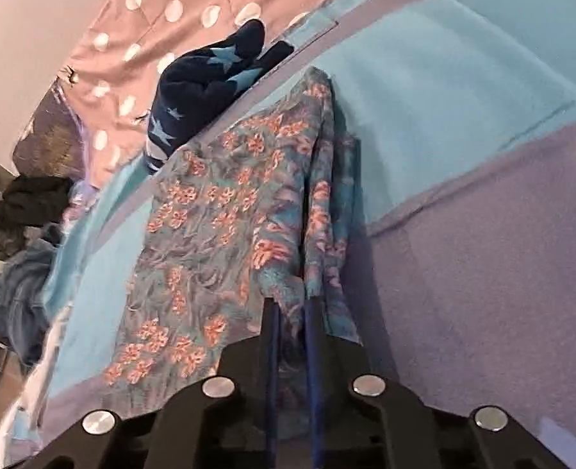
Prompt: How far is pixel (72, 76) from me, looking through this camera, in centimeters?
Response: Estimated at 122.4 cm.

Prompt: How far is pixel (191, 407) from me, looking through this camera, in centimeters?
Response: Estimated at 7.3 cm.

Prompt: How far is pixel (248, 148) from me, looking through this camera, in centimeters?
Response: Estimated at 31.4 cm.

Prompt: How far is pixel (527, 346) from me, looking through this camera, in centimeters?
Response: Estimated at 12.3 cm.

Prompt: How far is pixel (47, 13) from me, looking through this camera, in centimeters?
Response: Estimated at 114.6 cm.

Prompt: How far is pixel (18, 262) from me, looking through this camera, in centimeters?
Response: Estimated at 99.6 cm.

